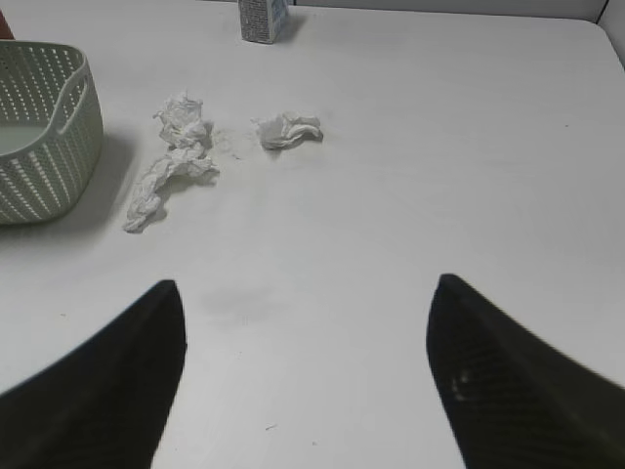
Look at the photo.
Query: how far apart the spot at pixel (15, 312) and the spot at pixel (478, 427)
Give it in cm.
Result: Around 36.1 cm
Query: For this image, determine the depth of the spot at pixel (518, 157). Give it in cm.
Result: Around 45.0 cm
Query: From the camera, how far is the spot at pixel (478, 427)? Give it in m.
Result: Around 0.094 m
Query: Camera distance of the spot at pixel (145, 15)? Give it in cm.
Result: Around 61.7 cm
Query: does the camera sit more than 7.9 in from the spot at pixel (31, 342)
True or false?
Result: True
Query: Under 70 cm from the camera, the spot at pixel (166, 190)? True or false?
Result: True
